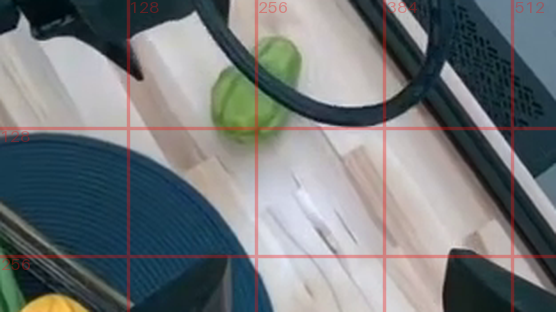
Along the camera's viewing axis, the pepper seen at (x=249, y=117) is 46.3 cm out.
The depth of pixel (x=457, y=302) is 10.0 cm.
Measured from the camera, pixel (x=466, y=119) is 51.3 cm away.
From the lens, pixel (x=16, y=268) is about 45.0 cm away.
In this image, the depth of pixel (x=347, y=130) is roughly 52.1 cm.
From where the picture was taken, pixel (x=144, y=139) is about 50.5 cm away.
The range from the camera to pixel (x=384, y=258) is 48.6 cm.
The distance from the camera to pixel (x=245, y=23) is 55.0 cm.
